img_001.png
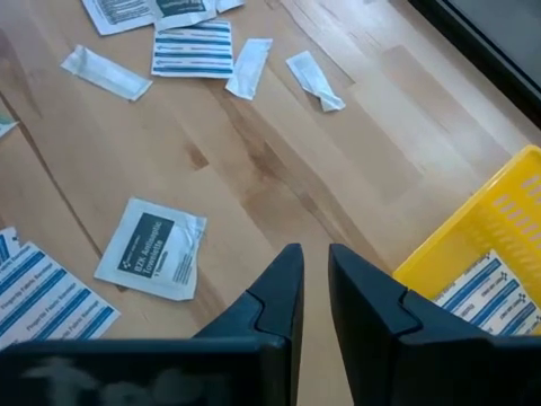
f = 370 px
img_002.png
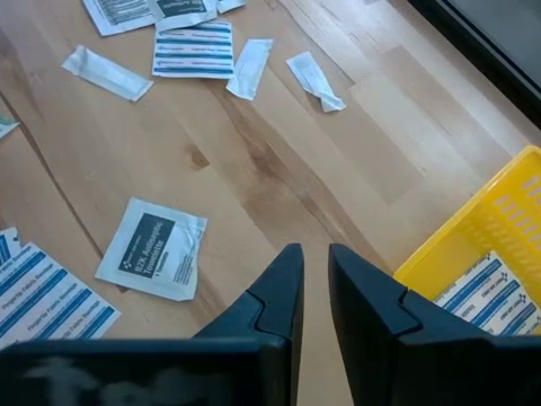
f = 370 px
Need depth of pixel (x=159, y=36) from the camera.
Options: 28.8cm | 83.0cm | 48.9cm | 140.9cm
28.8cm
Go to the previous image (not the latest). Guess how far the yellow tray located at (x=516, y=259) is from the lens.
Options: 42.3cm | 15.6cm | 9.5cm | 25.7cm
25.7cm
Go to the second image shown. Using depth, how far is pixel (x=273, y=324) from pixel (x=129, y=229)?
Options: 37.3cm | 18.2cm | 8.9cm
18.2cm
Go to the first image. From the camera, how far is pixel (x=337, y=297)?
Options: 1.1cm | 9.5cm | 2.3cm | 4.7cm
9.5cm
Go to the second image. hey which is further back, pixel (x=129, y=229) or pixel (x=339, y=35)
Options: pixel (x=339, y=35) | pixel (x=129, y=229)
pixel (x=339, y=35)
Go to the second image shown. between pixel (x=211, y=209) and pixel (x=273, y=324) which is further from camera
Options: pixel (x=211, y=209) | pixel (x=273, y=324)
pixel (x=211, y=209)
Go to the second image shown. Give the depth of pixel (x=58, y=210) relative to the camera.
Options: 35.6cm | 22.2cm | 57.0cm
22.2cm
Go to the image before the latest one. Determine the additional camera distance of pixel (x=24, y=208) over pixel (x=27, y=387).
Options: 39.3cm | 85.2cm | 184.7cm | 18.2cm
18.2cm
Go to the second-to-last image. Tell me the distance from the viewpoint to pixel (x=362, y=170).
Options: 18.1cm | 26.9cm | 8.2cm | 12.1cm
26.9cm
